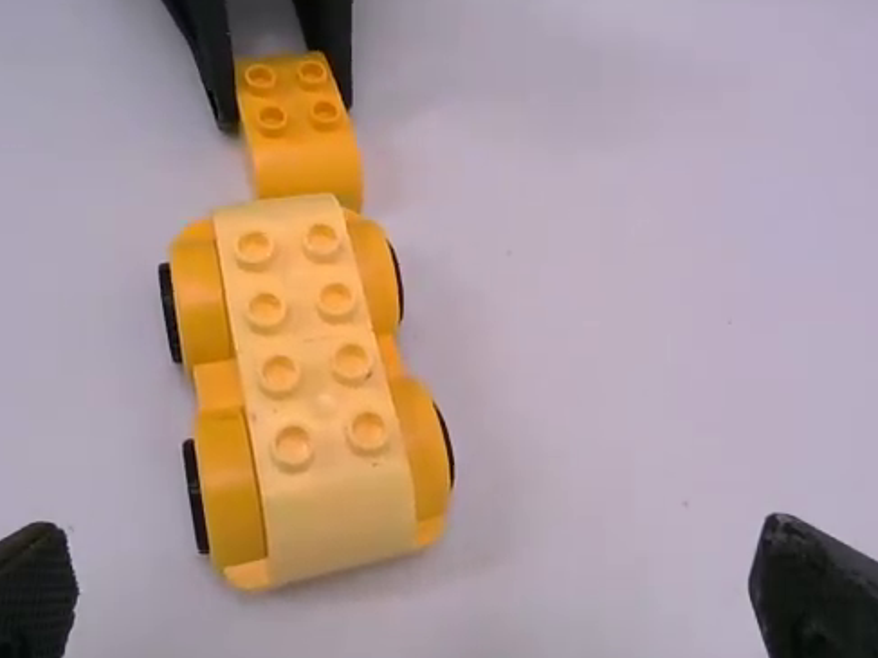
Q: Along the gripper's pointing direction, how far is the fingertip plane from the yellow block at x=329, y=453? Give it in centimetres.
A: 5.0 cm ahead.
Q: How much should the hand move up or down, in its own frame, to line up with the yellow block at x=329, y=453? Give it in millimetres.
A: It's 22 mm down.
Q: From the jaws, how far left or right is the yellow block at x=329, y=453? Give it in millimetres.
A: Something like 17 mm left.
